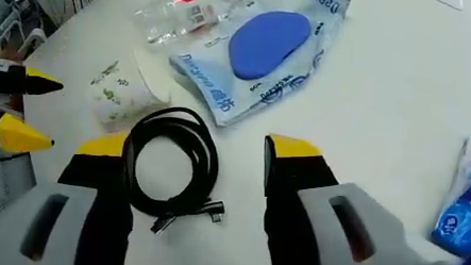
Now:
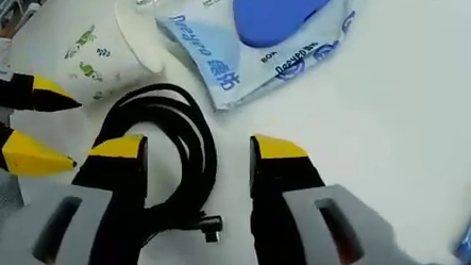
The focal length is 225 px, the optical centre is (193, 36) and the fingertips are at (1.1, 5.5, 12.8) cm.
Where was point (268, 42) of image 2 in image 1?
[255, 75]
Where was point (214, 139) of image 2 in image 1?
[216, 148]
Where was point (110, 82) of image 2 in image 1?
[126, 106]
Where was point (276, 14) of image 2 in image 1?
[262, 54]
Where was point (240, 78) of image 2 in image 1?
[235, 102]
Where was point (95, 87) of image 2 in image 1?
[112, 109]
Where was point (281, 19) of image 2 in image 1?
[265, 58]
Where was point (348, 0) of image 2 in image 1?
[319, 40]
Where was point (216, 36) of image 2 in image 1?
[215, 71]
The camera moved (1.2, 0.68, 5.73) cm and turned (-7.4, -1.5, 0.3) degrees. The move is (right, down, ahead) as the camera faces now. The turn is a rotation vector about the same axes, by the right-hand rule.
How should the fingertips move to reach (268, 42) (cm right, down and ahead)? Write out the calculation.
Match in image 1: (255, 75)
Lens distortion: small
Without the rotation = (255, 75) rotated by (7.4, 1.5, -0.3) degrees = (261, 45)
Disparity in x = 261 - 268 = -7 px, too small to triangulate
Estimated depth: about 16.6 cm
Right of the camera: about 5.7 cm
Down from the camera: about 0.4 cm
Offset = (right, down, depth) - fingertips = (5.7, 0.4, 16.6) - (1.1, 5.5, 12.8) = (4.6, -5.1, 3.8) cm
Would closing now pinch that exact spot? no
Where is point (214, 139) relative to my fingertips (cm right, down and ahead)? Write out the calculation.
Match in image 1: (216, 148)
Lens distortion: too large to triangulate
Estimated depth: about 14.2 cm
Right of the camera: about 1.4 cm
Down from the camera: about 7.0 cm
Offset = (right, down, depth) - fingertips = (1.4, 7.0, 14.2) - (1.1, 5.5, 12.8) = (0.3, 1.5, 1.4) cm
Would closing now pinch that exact spot? maybe
